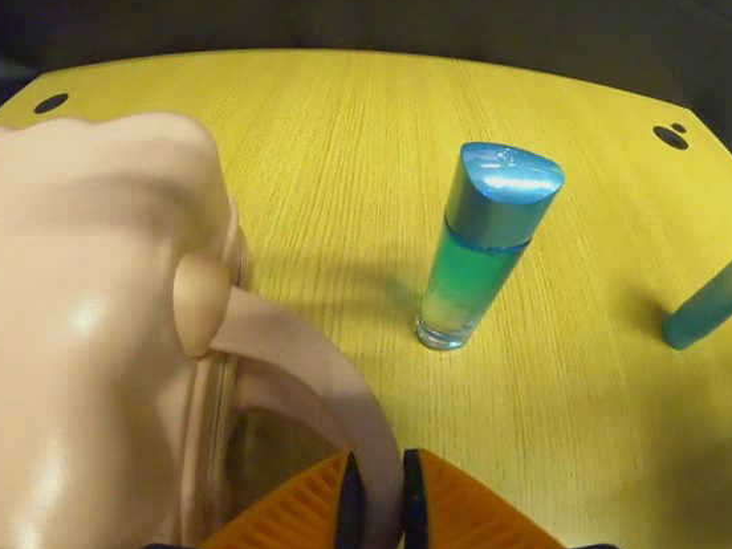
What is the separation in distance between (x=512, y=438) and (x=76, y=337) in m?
0.217

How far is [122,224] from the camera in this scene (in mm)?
106

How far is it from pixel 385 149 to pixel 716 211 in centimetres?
37.3

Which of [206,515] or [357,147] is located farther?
[357,147]

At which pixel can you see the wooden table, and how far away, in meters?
[598,417], 0.220 meters

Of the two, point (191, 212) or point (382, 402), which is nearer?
point (191, 212)

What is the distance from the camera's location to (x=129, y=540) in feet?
0.261

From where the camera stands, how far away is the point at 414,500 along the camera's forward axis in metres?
0.106

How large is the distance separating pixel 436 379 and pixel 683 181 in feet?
1.294

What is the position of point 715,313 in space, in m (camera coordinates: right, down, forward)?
(0.219, 0.030, 0.203)

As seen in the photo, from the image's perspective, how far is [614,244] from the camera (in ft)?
1.018

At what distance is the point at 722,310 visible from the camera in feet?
0.645

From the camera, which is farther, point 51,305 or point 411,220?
point 411,220

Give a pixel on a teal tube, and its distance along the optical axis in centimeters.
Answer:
[727,284], 18.8 centimeters

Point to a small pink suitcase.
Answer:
(15, 364)

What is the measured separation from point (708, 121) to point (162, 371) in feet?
2.653

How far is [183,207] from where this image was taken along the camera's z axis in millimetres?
126

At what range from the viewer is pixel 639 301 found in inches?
10.84

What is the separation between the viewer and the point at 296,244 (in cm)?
30.1

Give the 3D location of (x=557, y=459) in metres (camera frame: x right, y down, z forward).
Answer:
(0.107, 0.121, 0.206)
